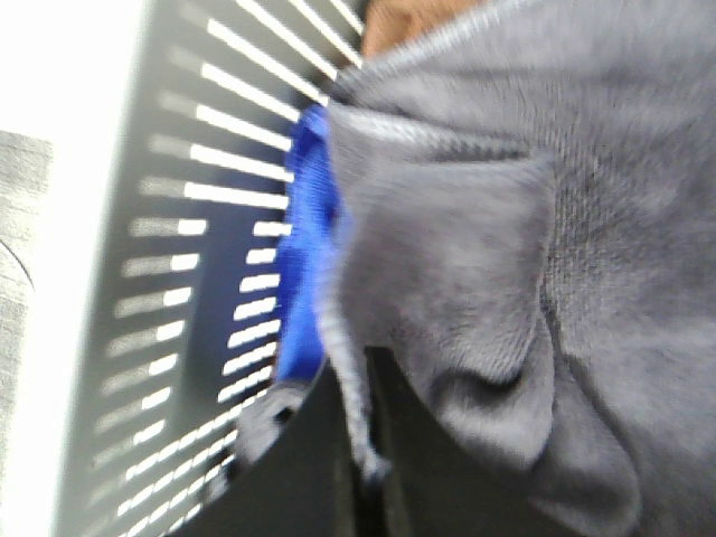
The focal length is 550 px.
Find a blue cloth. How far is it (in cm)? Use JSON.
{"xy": [307, 248], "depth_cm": 19.6}
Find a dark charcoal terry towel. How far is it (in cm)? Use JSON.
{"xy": [523, 156], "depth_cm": 14.9}
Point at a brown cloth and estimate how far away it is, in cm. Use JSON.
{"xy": [394, 21], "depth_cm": 19.3}
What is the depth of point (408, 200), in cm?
15.1
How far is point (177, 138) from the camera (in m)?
0.134
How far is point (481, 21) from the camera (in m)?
0.168
